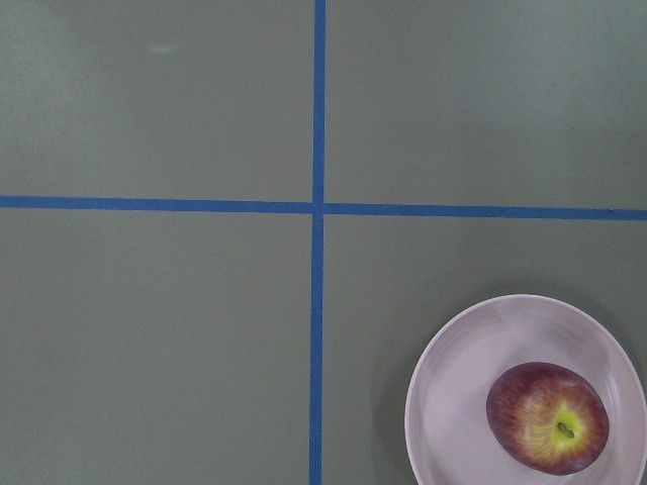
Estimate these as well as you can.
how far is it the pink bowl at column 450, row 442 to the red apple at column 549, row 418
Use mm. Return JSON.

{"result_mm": 89}

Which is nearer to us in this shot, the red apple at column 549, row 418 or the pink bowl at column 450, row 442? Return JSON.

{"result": "red apple"}

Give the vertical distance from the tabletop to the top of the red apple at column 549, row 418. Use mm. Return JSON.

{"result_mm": 76}

